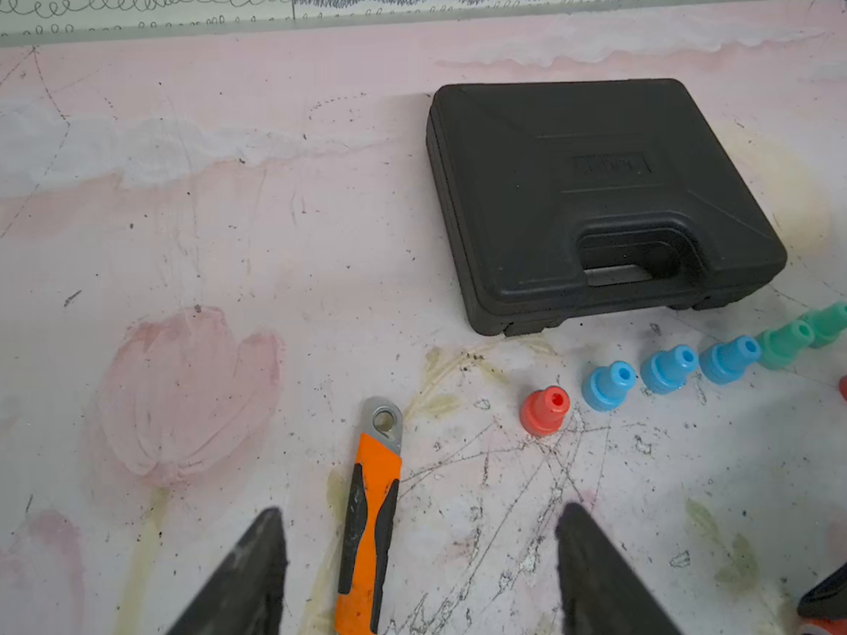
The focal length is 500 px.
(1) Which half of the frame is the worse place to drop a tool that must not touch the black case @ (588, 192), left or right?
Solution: Right.
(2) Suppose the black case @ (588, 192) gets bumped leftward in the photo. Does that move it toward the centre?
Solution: Yes.
